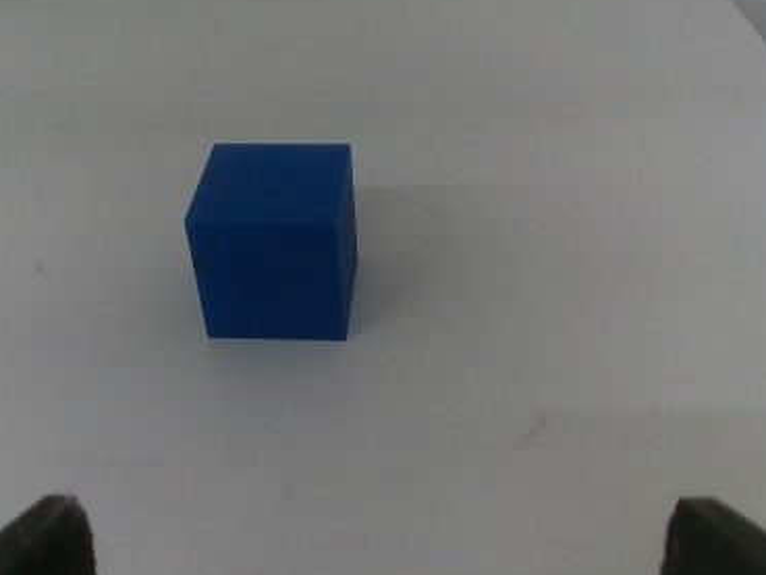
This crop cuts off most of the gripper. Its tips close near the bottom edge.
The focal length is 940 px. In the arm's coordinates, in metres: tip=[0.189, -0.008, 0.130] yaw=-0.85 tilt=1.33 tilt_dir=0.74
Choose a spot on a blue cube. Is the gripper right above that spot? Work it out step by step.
Blue cube: at (272, 229)
Spot straight below the gripper: below the picture
Offset right in the picture ≈ -0.029 m
Offset up in the picture ≈ 0.189 m
Picture right, in the arm's axes = (cos(yaw), sin(yaw)) = (cos(-0.85), sin(-0.85)) = (0.660, -0.751)
Picture up, in the arm's axes = (-sin(yaw), cos(yaw)) = (0.751, 0.660)
Move = offset right × picture right + offset up × picture up = -0.029 × (0.660, -0.751) + 0.189 × (0.751, 0.660) = (0.123, 0.147) m
Goal = tip + move = (0.189, -0.008) + (0.123, 0.147) = (0.312, 0.139) m
Distance to move = √(0.123² + 0.147²) = 0.192 m
Lined up (within 0.02 m)? 0.192 ≥ 0.02, so no
